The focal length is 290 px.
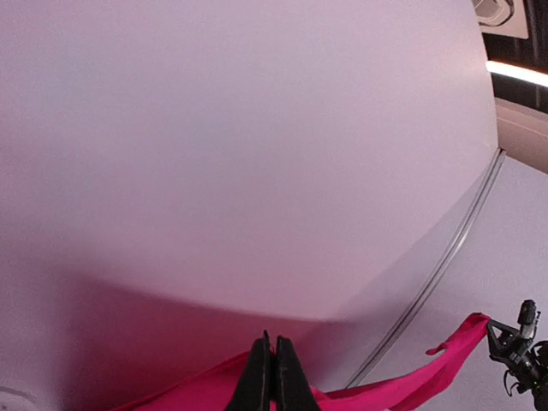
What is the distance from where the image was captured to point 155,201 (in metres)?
0.242

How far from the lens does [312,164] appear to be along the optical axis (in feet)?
1.059

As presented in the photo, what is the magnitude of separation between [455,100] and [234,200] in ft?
1.516

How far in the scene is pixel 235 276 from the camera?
0.327 meters

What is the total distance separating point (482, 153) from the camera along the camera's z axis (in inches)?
25.26

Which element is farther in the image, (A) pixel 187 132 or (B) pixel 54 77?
(A) pixel 187 132

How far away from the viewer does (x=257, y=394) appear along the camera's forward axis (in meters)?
0.061

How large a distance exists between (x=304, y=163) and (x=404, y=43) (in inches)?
8.74

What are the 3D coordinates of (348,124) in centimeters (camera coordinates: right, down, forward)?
(9.1, -9.1, 32.8)

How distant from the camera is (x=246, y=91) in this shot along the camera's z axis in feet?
0.807

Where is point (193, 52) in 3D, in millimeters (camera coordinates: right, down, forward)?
(-62, -119, 208)

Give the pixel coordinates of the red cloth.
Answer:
(205, 390)

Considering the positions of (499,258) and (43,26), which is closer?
(43,26)

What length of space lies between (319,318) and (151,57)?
45.4 centimetres

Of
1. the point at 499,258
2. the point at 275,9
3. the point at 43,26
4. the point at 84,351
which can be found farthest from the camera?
the point at 499,258

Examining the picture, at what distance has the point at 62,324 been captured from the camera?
0.227m

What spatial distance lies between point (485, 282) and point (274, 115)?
77.0cm

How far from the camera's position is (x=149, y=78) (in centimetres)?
19.8
